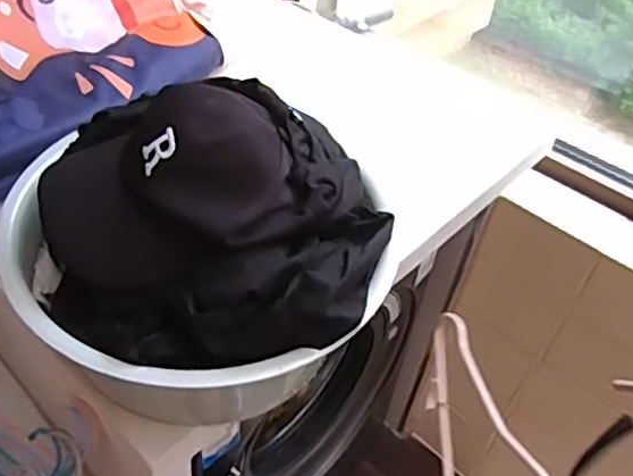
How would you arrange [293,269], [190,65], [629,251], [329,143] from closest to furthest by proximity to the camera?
[293,269], [329,143], [190,65], [629,251]

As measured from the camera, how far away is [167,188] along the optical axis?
0.528m

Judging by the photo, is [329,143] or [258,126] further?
[329,143]

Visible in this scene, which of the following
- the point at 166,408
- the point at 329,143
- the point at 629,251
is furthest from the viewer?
the point at 629,251

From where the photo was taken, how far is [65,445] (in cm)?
67.3

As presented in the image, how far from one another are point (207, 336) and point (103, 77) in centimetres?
53.1

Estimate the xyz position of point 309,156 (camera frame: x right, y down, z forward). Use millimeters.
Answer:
(-9, -75, 589)

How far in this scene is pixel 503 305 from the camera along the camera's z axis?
126.8 centimetres

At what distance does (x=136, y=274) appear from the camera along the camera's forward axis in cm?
55.7

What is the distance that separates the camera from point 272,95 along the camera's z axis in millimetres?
602

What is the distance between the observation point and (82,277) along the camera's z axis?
0.574 meters

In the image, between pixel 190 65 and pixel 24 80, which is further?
pixel 190 65

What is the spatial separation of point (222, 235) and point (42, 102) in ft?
1.511

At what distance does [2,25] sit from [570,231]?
37.62 inches

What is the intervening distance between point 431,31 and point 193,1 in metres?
1.185

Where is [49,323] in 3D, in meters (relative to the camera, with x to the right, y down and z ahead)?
(-0.234, 0.074, 0.544)

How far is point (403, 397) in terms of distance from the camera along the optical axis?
1.653 meters

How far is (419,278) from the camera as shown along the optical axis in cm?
122.5

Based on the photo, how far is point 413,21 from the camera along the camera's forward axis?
1.960m

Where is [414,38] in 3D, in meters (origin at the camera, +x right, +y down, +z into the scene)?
(0.301, -0.632, 2.063)

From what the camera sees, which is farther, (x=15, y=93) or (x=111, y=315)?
(x=15, y=93)

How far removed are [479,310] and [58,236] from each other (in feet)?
2.989

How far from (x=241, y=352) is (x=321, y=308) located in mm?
74
